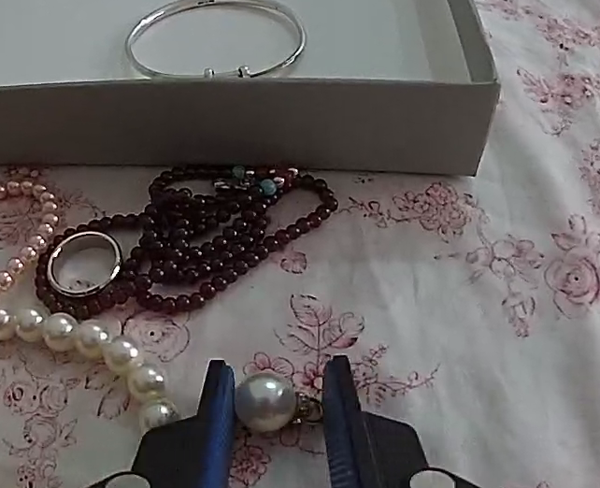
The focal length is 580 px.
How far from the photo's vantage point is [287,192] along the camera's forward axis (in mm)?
168

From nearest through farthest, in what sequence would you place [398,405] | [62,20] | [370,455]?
[370,455] < [398,405] < [62,20]

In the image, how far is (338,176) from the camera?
0.172 meters

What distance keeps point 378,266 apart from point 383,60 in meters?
0.094

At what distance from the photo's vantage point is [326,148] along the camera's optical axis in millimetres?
163

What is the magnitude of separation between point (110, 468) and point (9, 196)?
0.099 metres

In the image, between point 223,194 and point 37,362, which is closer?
point 37,362

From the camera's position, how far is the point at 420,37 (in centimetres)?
21.8

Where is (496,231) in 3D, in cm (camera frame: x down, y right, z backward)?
(-0.3, 5.6, -15.9)

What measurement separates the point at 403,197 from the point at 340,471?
0.095 m

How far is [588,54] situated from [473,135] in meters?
0.113

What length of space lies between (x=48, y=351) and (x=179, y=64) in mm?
121

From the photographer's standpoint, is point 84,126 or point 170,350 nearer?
point 170,350

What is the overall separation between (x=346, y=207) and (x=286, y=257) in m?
0.024

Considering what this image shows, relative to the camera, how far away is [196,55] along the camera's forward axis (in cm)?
21.1

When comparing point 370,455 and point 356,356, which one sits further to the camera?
point 356,356

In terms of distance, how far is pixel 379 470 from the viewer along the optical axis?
0.085m

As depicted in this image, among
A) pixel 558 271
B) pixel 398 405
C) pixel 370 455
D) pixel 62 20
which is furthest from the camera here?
pixel 62 20

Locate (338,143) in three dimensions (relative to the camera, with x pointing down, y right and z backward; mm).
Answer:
(-28, 11, -162)

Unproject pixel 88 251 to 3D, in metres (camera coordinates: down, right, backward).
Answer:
(0.002, -0.060, -0.155)

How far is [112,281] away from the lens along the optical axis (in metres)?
0.145

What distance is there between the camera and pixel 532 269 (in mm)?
151

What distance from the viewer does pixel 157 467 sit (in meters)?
0.086
